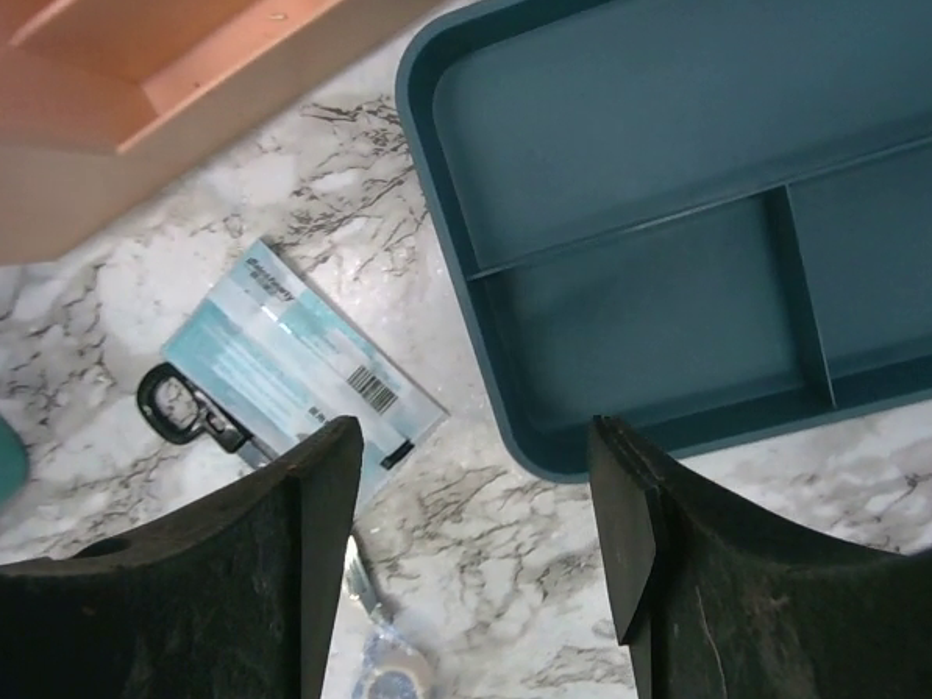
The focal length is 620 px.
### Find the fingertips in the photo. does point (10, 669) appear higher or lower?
In the photo, point (10, 669) appears lower than the fingertips.

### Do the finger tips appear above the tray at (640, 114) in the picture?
No.

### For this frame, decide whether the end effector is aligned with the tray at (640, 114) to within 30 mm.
no

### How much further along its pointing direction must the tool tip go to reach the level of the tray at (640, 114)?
11.3 cm in the pointing direction.

